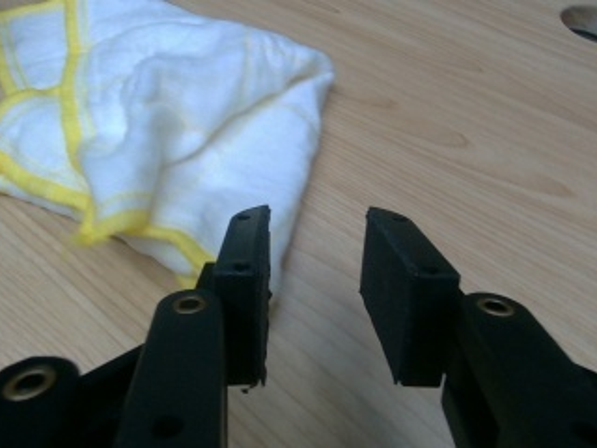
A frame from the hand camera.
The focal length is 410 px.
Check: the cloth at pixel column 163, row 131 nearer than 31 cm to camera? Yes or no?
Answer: yes
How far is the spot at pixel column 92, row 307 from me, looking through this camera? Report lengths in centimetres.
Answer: The z-distance from the camera to the spot at pixel column 92, row 307 is 14.2 cm.
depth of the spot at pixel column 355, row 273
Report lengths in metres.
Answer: The camera sees the spot at pixel column 355, row 273 at a depth of 0.159 m.
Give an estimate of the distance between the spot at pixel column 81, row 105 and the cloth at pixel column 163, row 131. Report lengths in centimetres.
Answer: The straight-line distance between the spot at pixel column 81, row 105 and the cloth at pixel column 163, row 131 is 4.4 cm.
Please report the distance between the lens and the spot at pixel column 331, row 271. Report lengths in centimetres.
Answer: The camera sees the spot at pixel column 331, row 271 at a depth of 15.8 cm.
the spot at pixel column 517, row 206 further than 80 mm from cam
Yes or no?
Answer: yes
